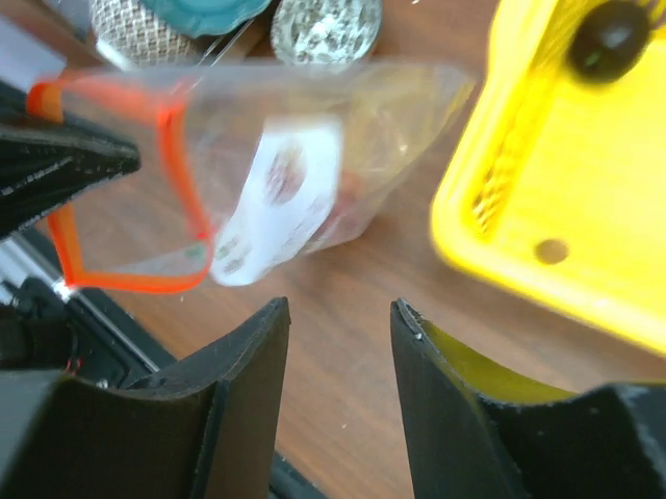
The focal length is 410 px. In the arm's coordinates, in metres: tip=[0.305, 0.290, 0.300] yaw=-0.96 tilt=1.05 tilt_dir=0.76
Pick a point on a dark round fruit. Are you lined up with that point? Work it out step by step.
Dark round fruit: pixel (604, 43)
Spot straight below the gripper: (407, 314)
Error right in the image ≈ 0.178 m
Error up in the image ≈ 0.226 m
Image right, in the arm's axes = (cos(yaw), sin(yaw)) = (cos(-0.96), sin(-0.96)) = (0.574, -0.819)
Image up, in the arm's axes = (-sin(yaw), cos(yaw)) = (0.819, 0.574)
Move = error right × image right + error up × image up = 0.178 × (0.574, -0.819) + 0.226 × (0.819, 0.574) = (0.287, -0.016) m
New position = tip + move = (0.305, 0.290) + (0.287, -0.016) = (0.592, 0.274) m
Distance to move = √(0.287² + (-0.016)²) = 0.287 m
Lined up (within 0.02 m)? 0.287 ≥ 0.02, so no
